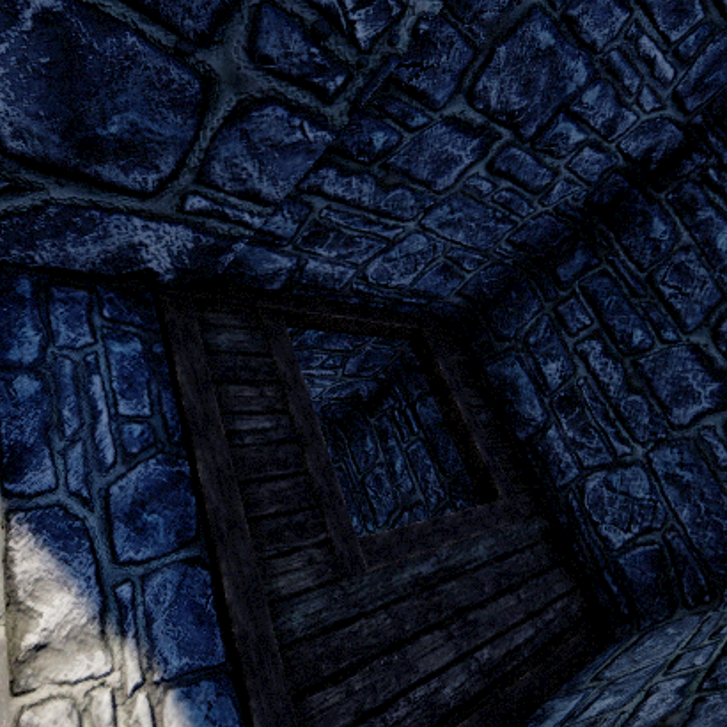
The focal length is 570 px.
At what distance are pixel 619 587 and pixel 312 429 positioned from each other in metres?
2.80

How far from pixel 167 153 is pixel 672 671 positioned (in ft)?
11.6

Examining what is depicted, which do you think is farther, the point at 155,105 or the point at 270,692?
the point at 270,692

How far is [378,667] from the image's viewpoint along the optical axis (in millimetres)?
3090

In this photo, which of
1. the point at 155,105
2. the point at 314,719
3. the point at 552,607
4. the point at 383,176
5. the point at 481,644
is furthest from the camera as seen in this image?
the point at 552,607

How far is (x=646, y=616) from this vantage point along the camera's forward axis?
4254 millimetres

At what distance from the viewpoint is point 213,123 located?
2.51 meters

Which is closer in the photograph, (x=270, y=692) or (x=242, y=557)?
(x=270, y=692)

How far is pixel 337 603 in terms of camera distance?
3135 millimetres

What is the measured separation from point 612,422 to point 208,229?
3429 millimetres

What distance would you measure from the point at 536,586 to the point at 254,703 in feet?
7.85

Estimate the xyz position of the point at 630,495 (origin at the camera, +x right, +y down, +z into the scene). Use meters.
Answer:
(2.12, 1.02, 4.42)

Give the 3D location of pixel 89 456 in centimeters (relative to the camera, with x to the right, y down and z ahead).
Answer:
(-121, 40, 277)

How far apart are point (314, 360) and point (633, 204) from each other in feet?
10.2

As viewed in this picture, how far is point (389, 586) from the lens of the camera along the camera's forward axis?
3.40m

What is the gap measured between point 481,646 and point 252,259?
2787 mm

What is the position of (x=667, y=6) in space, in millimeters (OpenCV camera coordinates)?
(1736, -2041, 2864)

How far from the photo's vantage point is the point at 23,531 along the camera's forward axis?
247cm

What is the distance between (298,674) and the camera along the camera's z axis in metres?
2.81

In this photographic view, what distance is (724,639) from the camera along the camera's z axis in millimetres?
2989

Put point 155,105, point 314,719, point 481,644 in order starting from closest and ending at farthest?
point 155,105 < point 314,719 < point 481,644

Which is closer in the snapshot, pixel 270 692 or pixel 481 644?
pixel 270 692

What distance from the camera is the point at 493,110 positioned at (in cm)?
318
